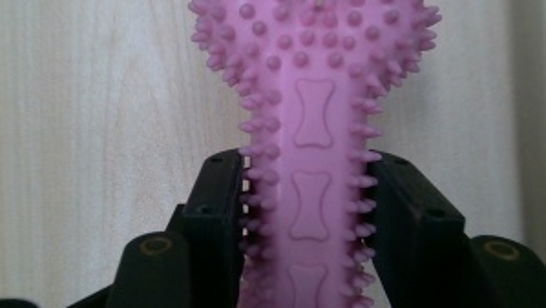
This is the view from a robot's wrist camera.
Query: Out of point 413,66 and point 41,15, which is closer in?
Result: point 413,66
Query: So is the bone toy at 315,159 further from the camera than 10 centimetres, would you say?
Result: no
Query: Checking: how far is point 256,123 from my camera right now?
Result: 7.8 centimetres
Query: Tell me the distance between the camera and point 53,217.
Result: 13.4 centimetres
Query: Could you check if point 492,20 is closer to the camera than 18 centimetres?
Result: yes
Query: How far does the camera sit from point 263,112?
Result: 7.8 centimetres
Query: From where this photo was taken, how far away is point 128,90?
Result: 13.4 centimetres
